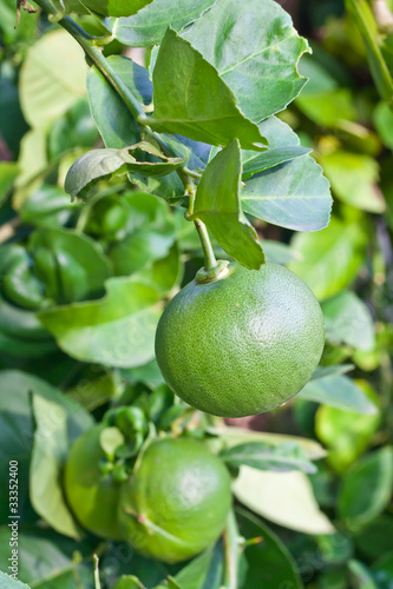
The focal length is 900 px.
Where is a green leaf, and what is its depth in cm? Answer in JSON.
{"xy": [51, 465], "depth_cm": 44.2}
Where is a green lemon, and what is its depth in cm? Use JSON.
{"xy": [241, 341], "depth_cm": 30.0}
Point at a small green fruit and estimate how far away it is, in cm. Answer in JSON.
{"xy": [175, 501], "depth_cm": 38.9}
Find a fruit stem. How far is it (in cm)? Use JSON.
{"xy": [205, 246], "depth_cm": 31.3}
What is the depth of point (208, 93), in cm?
28.3
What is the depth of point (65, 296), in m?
0.507
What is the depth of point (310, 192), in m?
0.322
